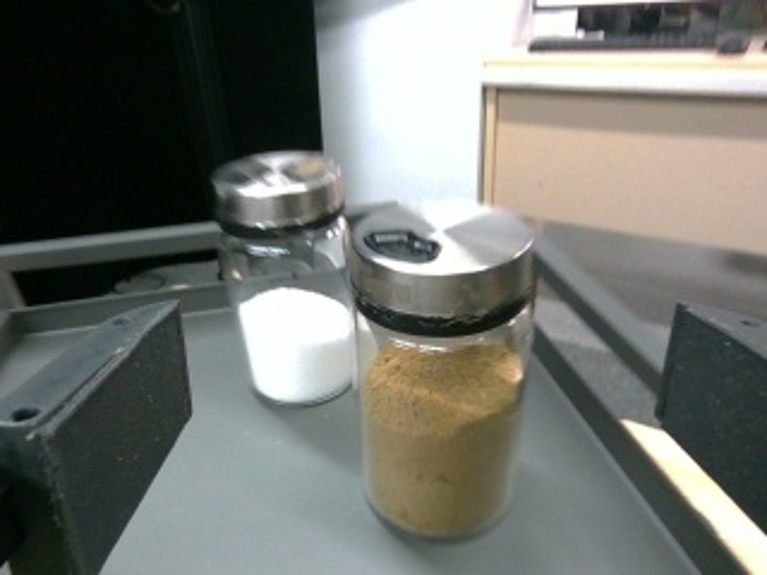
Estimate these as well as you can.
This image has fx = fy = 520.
Q1. Tearing strips off a print of this image starting at its top, which of the white spice jar @ (x=279, y=188) or the brown spice jar @ (x=442, y=396) is torn away first?
A1. the white spice jar

Q2. When handing tools across in bottom-to-top image order, which of the brown spice jar @ (x=442, y=396) or the white spice jar @ (x=279, y=188) passes over first?
A2. the brown spice jar

Q3. In this frame rotated by 180 degrees, is the white spice jar @ (x=279, y=188) to the right or left of the brown spice jar @ (x=442, y=396)?
A3. right

